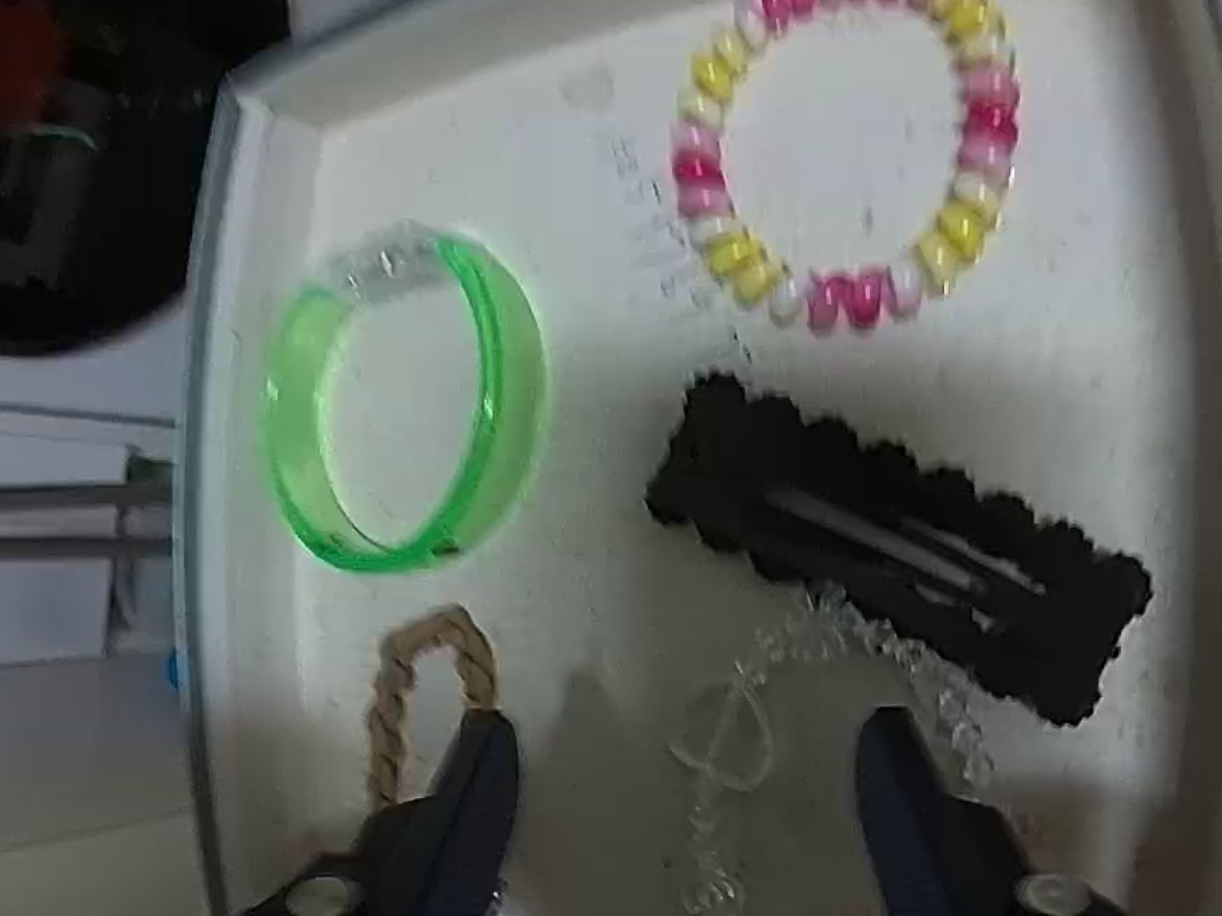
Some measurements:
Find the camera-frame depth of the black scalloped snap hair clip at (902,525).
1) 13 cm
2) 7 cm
1
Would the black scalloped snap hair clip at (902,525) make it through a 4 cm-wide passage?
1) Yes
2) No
1
